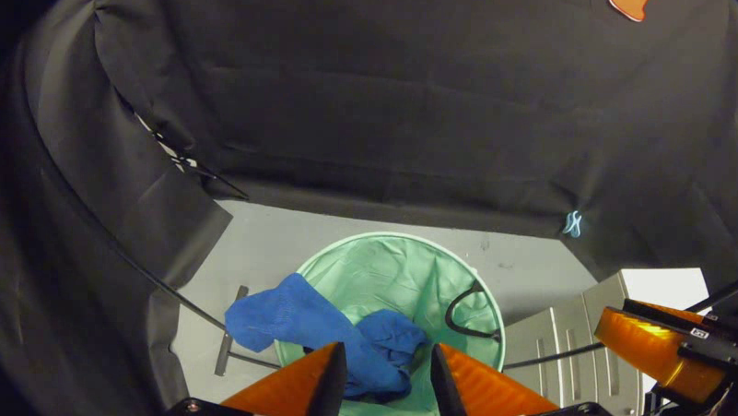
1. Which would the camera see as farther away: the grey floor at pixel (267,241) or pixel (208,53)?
grey floor at pixel (267,241)
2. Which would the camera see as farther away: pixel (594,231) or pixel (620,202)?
pixel (594,231)
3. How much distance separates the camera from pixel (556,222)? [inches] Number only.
39.9
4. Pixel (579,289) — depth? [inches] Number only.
38.0
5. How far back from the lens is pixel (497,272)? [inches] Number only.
38.6
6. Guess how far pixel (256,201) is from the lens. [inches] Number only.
35.9
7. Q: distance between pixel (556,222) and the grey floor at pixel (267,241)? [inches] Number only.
42.4
